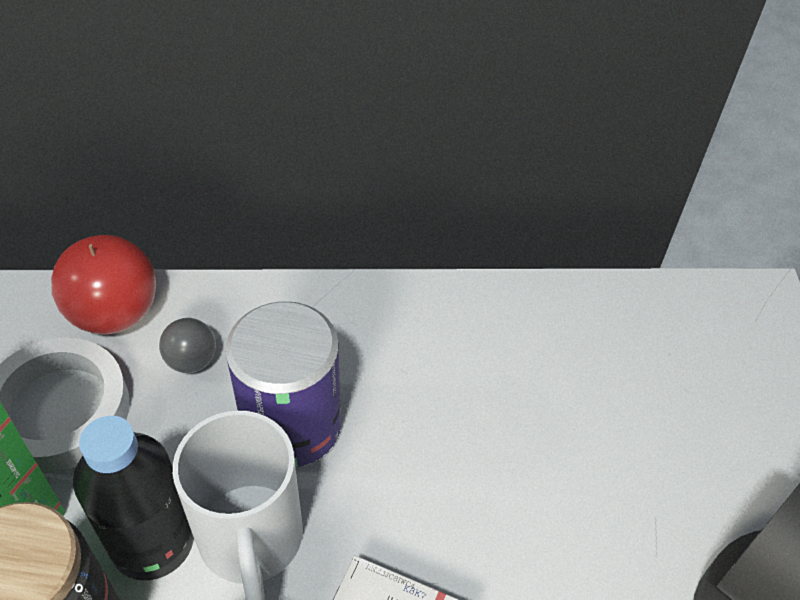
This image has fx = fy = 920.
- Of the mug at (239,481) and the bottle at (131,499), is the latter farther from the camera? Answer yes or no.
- No
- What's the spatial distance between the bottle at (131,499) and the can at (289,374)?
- Approx. 12.2 centimeters
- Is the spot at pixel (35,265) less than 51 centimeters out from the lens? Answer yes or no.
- No
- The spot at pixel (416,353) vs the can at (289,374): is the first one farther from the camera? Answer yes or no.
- Yes
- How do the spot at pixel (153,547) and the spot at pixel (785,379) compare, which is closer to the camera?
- The spot at pixel (153,547)
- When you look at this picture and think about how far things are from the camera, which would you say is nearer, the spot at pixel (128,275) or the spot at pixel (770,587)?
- The spot at pixel (770,587)
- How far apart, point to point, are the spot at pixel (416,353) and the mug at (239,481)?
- Approx. 17.6 centimeters
